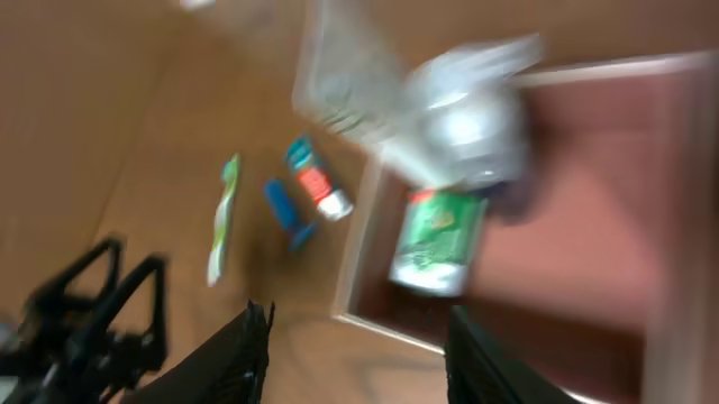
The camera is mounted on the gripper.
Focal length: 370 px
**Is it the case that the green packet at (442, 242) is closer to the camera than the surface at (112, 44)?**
Yes

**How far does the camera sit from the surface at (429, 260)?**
30.6 centimetres

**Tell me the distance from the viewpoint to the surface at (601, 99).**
24.4 centimetres

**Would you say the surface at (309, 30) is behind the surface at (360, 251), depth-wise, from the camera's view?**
Yes

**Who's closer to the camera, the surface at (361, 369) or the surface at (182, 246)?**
The surface at (361, 369)

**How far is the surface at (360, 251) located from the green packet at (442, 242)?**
7.3 centimetres

